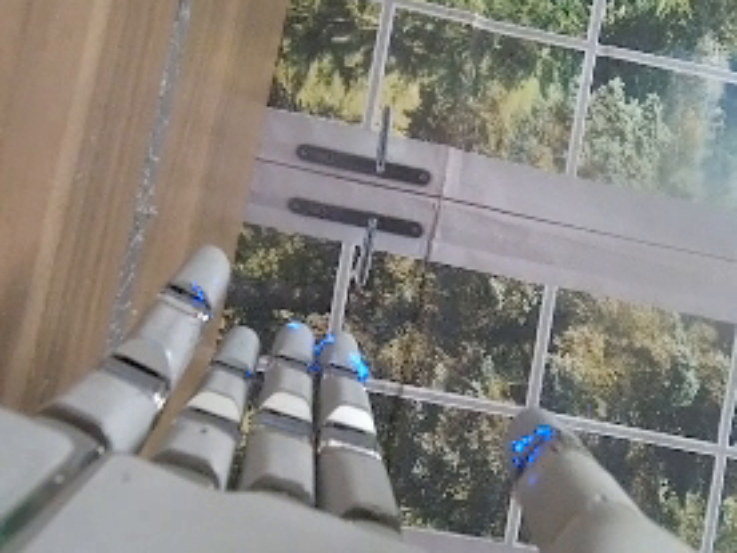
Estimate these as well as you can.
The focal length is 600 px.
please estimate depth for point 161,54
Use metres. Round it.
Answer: 0.27 metres
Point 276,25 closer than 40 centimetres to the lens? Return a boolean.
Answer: false
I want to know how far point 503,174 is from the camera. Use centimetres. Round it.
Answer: 57 centimetres
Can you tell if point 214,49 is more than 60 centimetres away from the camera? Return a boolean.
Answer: false
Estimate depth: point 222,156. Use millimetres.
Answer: 421 millimetres
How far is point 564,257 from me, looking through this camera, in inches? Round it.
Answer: 22 inches
